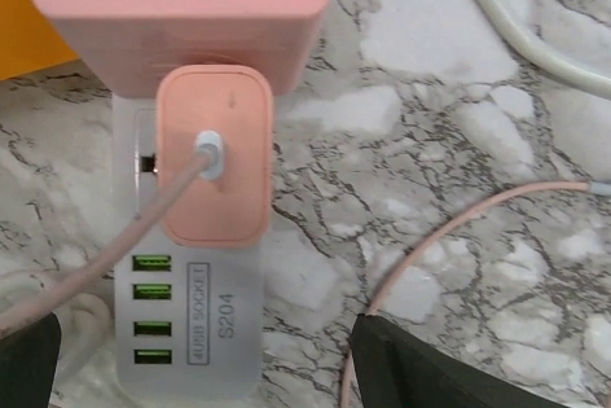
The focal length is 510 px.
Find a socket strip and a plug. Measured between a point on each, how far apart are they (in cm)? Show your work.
Socket strip: at (189, 302), depth ≈ 16.6 cm
Plug: at (215, 108), depth ≈ 11.8 cm
Offset in the image plane ≈ 5.0 cm
Depth offset = 16.6 − 11.8 = 4.8 cm
Distance = √(offset in the image plane² + depth offset²) = √(5.0² + 4.8²) = 6.9 cm
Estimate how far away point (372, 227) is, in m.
0.195
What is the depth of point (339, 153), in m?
0.192
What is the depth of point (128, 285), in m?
0.166
